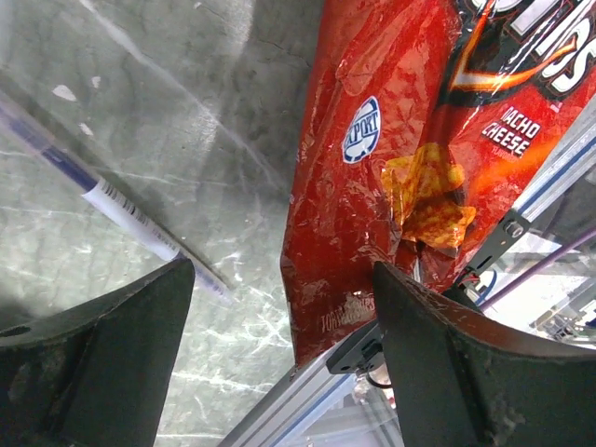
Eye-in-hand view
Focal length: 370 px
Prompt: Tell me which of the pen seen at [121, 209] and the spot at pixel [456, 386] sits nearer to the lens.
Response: The spot at pixel [456, 386].

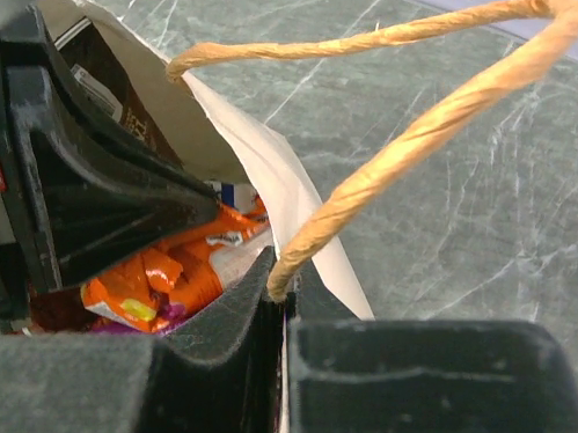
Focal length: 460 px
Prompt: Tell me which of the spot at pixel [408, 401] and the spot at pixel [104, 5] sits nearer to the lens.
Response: The spot at pixel [408, 401].

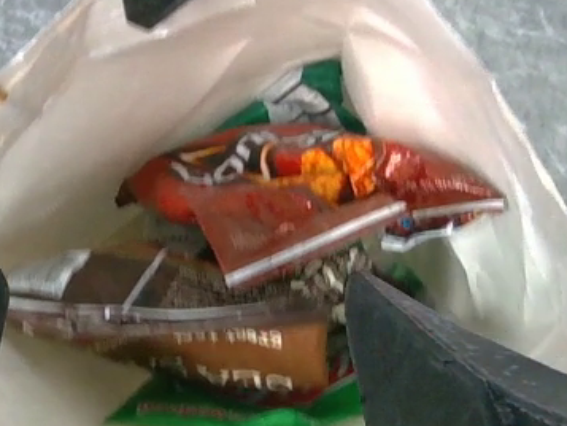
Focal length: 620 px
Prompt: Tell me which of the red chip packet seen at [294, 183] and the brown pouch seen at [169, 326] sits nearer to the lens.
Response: The brown pouch.

